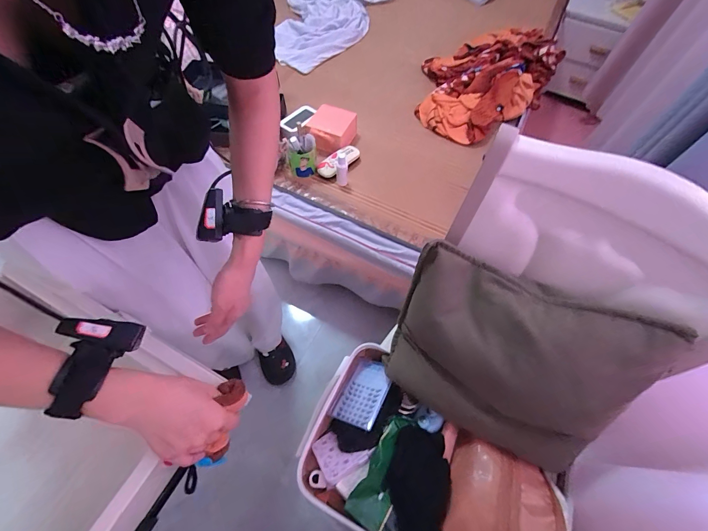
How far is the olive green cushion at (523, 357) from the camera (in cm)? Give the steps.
Edges: (420, 253), (691, 349)
True size ≈ 48.5 cm
Apparent size = √((691 - 420)² + (349 - 253)²) = 288 px
Focal length ≈ 320 px
Depth = focal length × true size / apparent size = 320 × 48.5 / 288 = 53.9 cm
